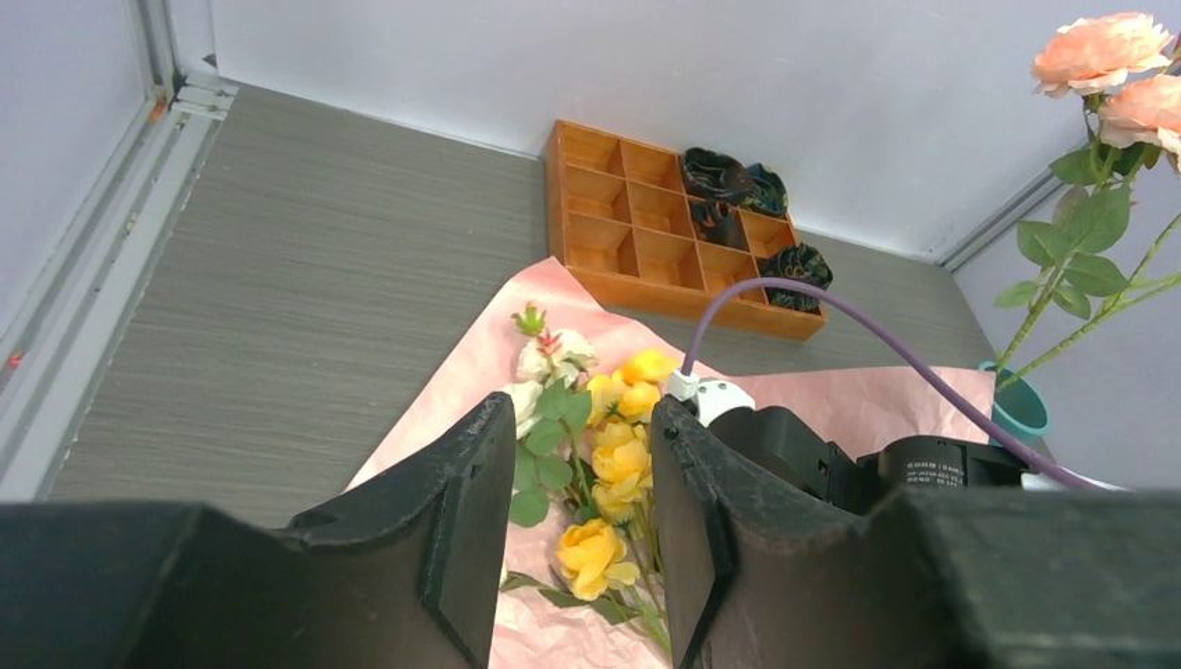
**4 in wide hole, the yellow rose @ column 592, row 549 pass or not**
Yes

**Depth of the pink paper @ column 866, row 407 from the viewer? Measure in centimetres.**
47.6 cm

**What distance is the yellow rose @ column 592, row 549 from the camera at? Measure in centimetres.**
46.8 cm

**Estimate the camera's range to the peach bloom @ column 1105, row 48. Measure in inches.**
16.2 in

